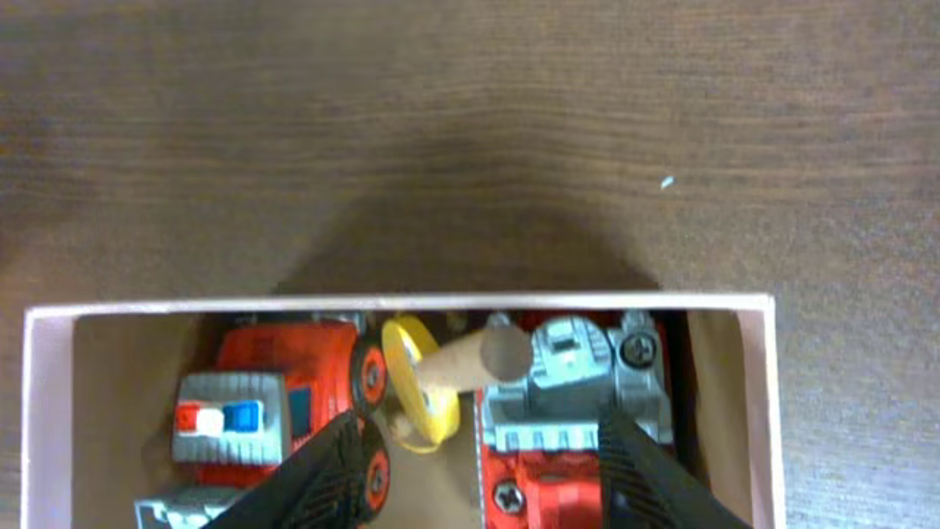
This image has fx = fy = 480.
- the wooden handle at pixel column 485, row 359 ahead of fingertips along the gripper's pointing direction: 2.7 cm
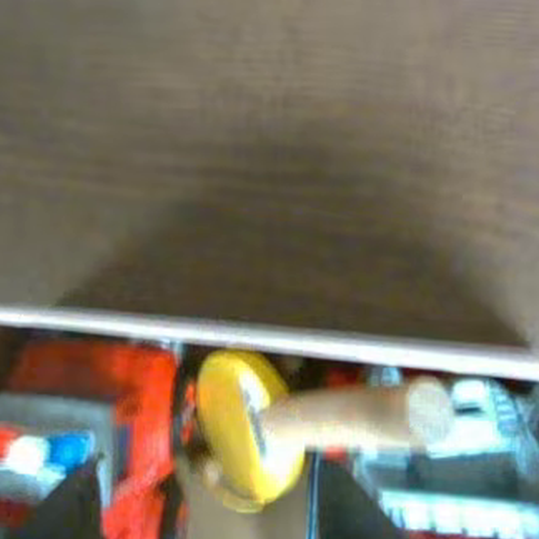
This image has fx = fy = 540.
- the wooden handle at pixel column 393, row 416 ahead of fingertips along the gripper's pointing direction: 2.3 cm
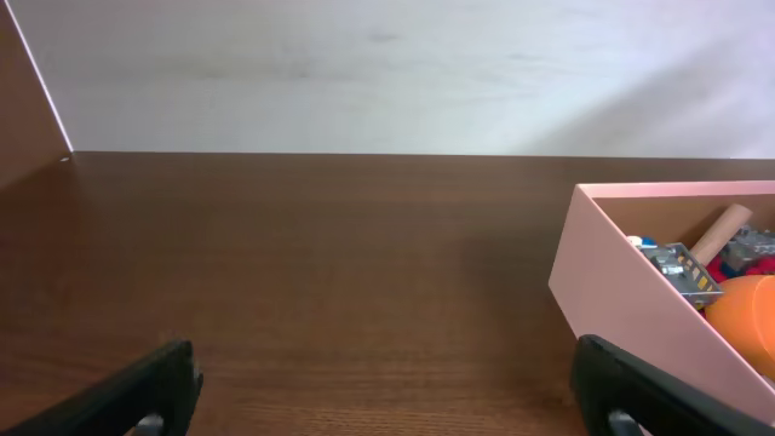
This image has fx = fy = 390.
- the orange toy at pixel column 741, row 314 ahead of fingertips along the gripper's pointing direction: 10.4 cm
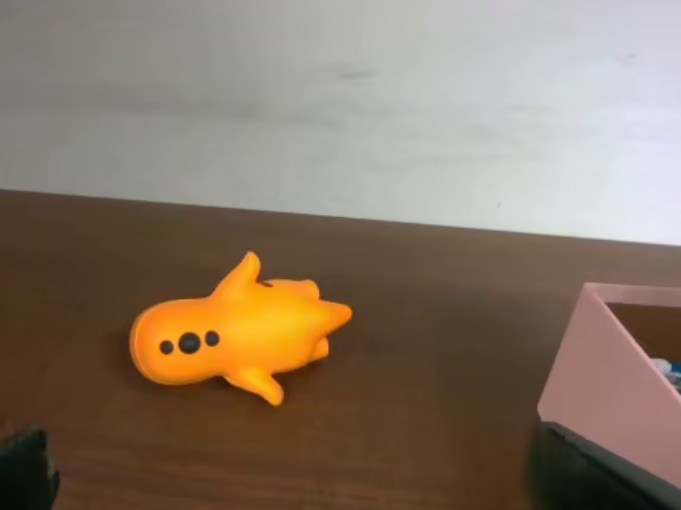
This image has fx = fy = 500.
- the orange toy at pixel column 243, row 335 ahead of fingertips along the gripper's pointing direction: 20.2 cm
